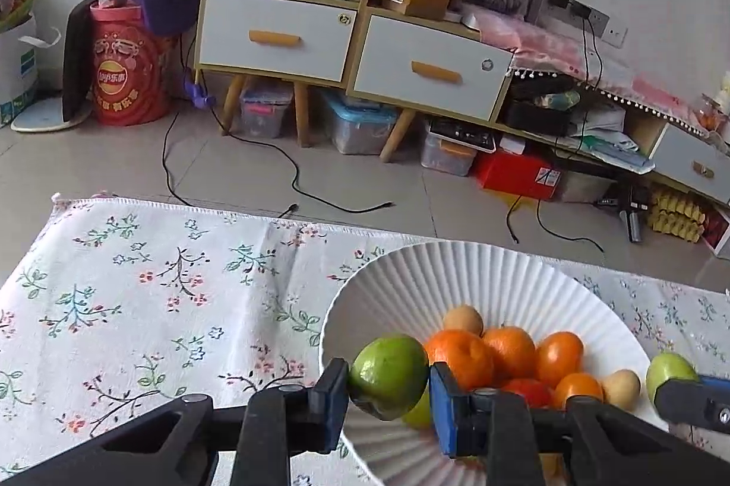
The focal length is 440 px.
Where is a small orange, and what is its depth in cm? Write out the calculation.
Position in the image: (465, 353)
Edge pixels: (435, 333), (493, 381)
Span in the image = √((493 - 435)² + (381 - 333)²) = 75 px
True span ≈ 4.0 cm
Distance from the camera = focal length · true span / span in the image = 440 · 4.0 / 75 = 23.5 cm
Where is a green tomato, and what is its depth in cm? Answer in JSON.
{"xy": [666, 367], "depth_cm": 16.7}
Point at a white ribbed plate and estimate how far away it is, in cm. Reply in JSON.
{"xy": [405, 292], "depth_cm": 26.9}
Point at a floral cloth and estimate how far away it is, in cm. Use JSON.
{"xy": [132, 305], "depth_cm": 24.3}
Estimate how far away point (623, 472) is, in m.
0.06
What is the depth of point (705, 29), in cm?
109.2
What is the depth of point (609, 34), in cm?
116.0
